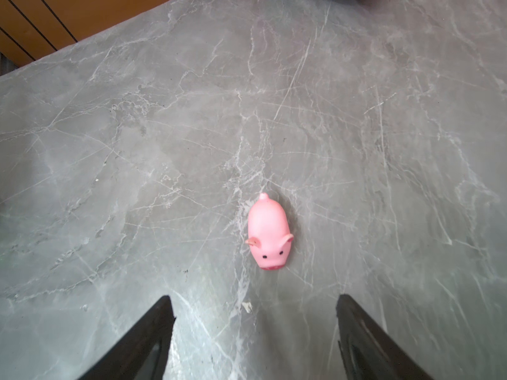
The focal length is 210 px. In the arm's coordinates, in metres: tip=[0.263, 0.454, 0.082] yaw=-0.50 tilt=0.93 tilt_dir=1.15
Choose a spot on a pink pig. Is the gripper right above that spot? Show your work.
Pink pig: at (269, 240)
Where the gripper would land: (265, 304)
Offset right in the picture ~ 0.005 m
Offset up in the picture ~ 0.036 m
Picture right, in the arm's axes = (cos(yaw), sin(yaw)) = (cos(-0.50), sin(-0.50)) = (0.878, -0.479)
Picture up, in the arm's axes = (-sin(yaw), cos(yaw)) = (0.479, 0.878)
Move = offset right * picture right + offset up * picture up = 0.005 * (0.878, -0.479) + 0.036 * (0.479, 0.878) = (0.022, 0.029) m
Target = tip + move = (0.263, 0.454) + (0.022, 0.029) = (0.285, 0.483) m
Distance to move = sqrt(0.022**2 + 0.029**2) = 0.036 m
Lined up (within 0.02 m)? 0.036 >= 0.02, so no
